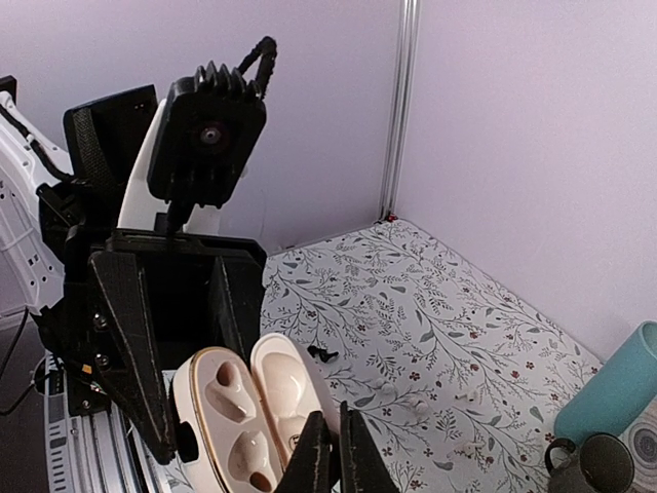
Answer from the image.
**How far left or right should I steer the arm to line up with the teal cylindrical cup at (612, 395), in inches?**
13.3 in to the right

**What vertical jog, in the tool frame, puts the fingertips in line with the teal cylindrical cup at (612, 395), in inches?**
8.0 in down

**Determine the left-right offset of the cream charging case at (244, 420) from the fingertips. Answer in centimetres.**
2.6 cm to the left

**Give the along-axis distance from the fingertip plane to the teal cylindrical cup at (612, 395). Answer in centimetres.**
12.7 cm

